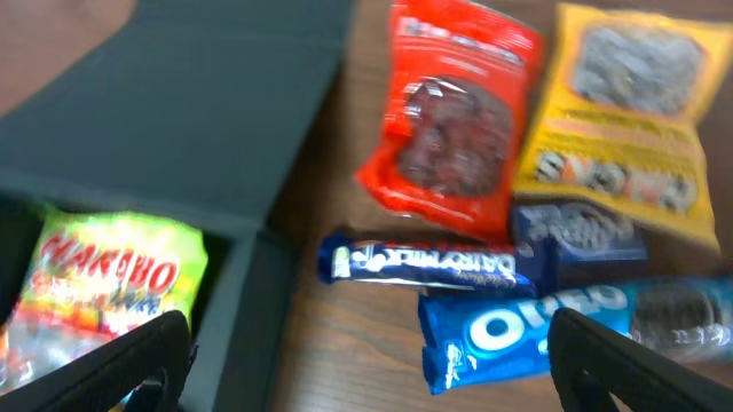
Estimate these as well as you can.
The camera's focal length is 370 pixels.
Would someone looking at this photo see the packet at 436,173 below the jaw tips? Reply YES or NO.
NO
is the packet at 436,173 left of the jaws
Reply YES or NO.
NO
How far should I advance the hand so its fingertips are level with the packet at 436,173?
15.3cm
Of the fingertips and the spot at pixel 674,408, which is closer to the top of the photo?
the fingertips
